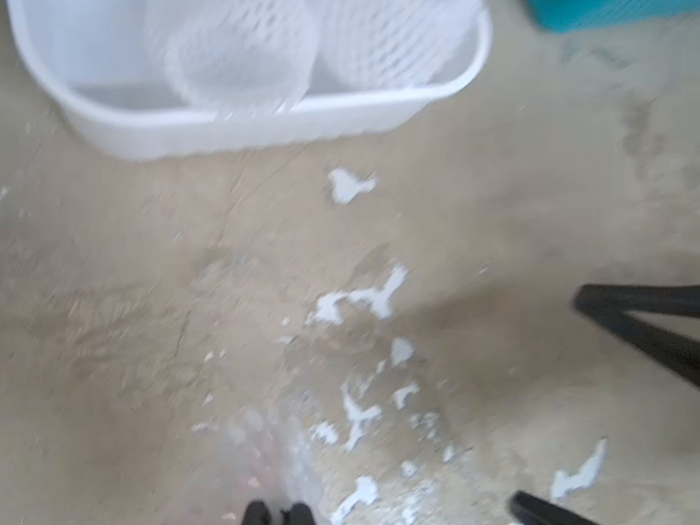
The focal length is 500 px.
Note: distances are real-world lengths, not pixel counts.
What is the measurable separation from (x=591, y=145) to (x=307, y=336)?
26.2cm

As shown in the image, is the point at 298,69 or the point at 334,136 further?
the point at 334,136

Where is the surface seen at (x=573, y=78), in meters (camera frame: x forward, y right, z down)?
(0.408, 0.166, -0.133)

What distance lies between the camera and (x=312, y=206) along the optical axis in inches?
11.66

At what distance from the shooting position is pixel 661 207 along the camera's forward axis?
1.344ft

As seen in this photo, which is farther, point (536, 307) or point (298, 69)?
point (536, 307)

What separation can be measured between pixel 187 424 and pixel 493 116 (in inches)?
11.00

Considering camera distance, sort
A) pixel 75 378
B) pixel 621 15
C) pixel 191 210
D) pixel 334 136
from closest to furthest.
1. pixel 75 378
2. pixel 191 210
3. pixel 334 136
4. pixel 621 15

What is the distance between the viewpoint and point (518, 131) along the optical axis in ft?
1.225

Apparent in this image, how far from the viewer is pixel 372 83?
261mm

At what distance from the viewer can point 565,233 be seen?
0.367m

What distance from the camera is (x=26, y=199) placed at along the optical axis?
232mm

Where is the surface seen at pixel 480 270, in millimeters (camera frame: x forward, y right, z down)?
(333, 79, 4)

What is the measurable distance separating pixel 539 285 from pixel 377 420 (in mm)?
143

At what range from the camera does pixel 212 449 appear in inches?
9.62

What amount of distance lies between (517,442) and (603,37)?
31.2cm

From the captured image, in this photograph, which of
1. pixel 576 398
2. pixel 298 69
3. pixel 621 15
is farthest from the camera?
pixel 621 15

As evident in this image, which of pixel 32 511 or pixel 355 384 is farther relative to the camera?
pixel 355 384

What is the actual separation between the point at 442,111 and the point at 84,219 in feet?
0.786

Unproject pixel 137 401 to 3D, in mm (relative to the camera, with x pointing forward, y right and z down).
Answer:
(234, -106, 64)

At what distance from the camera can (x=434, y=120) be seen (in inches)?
13.64

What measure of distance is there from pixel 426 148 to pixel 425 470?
0.186 m

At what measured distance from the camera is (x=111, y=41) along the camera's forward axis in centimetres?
26.6
